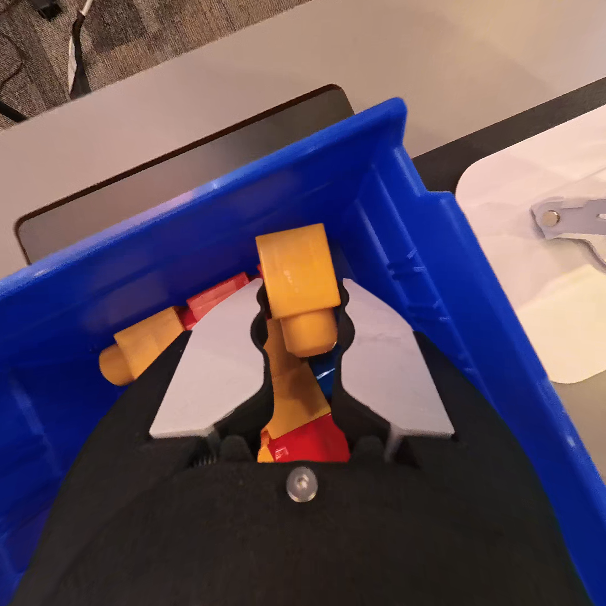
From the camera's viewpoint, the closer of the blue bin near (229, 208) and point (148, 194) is the blue bin near (229, 208).
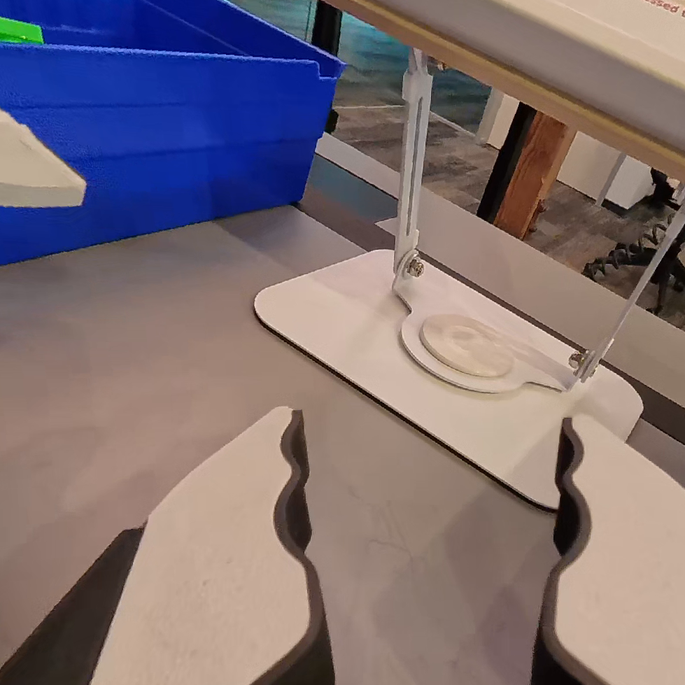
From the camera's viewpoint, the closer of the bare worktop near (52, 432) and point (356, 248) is the bare worktop near (52, 432).
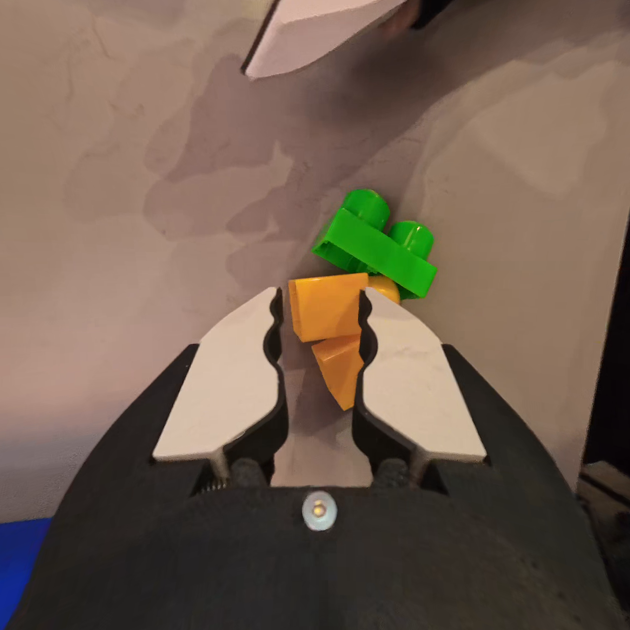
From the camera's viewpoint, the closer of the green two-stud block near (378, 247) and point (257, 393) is point (257, 393).
